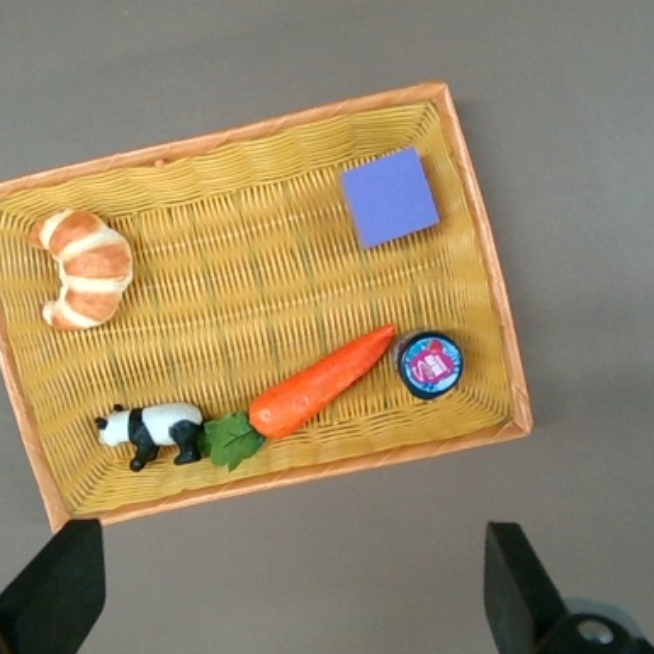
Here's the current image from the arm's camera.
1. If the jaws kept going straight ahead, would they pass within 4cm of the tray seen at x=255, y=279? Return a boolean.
false
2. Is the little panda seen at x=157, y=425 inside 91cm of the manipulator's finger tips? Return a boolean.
true
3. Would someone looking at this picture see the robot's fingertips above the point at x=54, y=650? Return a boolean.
true
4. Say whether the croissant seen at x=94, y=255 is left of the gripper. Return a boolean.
true
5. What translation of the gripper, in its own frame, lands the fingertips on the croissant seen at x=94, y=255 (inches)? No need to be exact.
7in left, 3in up, 14in forward
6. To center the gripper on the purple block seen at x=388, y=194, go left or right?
right
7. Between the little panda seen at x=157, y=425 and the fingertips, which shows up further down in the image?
the fingertips
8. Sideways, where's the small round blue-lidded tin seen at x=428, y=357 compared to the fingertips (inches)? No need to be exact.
3in right
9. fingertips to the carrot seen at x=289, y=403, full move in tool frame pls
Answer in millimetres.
27mm left, 44mm down, 372mm forward
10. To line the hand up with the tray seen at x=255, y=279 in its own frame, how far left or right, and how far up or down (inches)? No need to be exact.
2in left, 2in up
